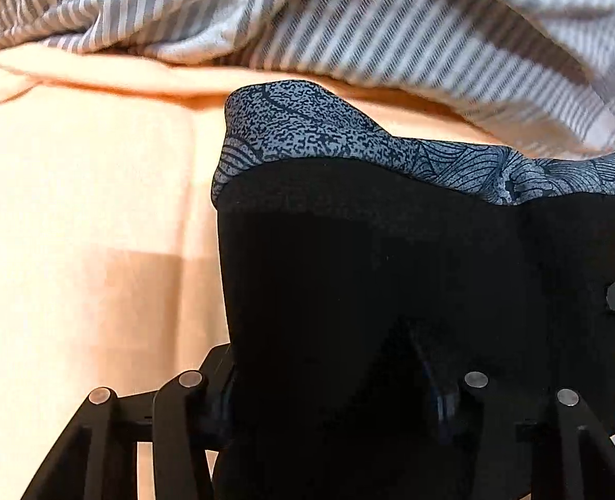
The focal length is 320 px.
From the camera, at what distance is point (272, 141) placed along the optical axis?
0.392ft

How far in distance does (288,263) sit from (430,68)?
0.205m

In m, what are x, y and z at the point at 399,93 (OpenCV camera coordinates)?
(0.082, -0.144, 0.263)

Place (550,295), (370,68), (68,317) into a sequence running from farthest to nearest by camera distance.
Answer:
(370,68) → (68,317) → (550,295)

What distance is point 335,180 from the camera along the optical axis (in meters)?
0.113

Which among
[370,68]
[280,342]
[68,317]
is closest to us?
[280,342]

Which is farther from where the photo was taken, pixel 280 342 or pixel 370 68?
pixel 370 68

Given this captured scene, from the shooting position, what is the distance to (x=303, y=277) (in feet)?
0.332

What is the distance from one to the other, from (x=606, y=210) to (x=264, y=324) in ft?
0.641

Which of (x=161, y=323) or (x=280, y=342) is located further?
(x=161, y=323)

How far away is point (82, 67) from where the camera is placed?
178 mm

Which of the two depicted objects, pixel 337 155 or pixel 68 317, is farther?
pixel 68 317

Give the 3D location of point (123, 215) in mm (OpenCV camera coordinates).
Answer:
(-130, -22, 199)

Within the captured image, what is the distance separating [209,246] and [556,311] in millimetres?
221

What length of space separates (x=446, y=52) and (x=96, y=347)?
32.7 cm

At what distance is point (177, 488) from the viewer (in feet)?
0.145

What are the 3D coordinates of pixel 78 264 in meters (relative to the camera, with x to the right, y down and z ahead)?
(-0.156, 0.012, 0.179)

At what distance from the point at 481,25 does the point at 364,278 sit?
8.58 inches

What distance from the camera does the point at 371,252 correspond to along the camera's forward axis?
10.8cm

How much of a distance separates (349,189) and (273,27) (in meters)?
0.173

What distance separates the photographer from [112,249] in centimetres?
19.2

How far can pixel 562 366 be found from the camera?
0.111m

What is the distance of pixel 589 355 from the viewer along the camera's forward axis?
0.360 feet
